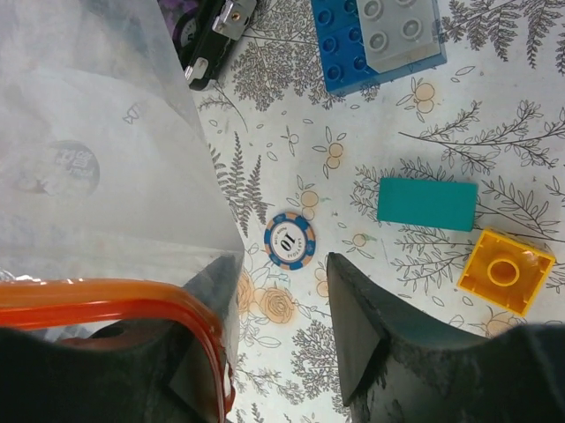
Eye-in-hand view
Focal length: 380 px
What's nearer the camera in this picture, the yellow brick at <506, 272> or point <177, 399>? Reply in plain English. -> Point <177, 399> is closest.
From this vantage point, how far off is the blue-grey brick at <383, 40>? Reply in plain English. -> Approximately 18.2 centimetres.
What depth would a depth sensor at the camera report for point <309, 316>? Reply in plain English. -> About 26.3 centimetres.
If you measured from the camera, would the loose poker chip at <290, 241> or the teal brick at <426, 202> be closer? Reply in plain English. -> Looks like the teal brick.
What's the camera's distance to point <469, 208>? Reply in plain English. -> The depth is 19.3 centimetres.
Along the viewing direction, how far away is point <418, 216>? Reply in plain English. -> Estimated at 20.7 centimetres.
